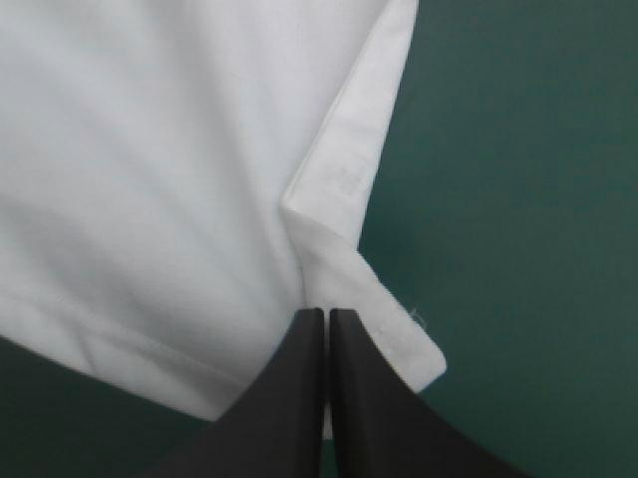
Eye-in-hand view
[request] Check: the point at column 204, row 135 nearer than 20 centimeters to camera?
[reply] no
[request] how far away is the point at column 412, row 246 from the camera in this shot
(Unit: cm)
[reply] 27.9 centimeters from the camera.
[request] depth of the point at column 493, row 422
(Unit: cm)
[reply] It's 27.8 centimeters away.
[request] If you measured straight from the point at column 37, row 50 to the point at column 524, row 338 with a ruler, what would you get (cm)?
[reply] Roughly 31.8 centimeters in a straight line.
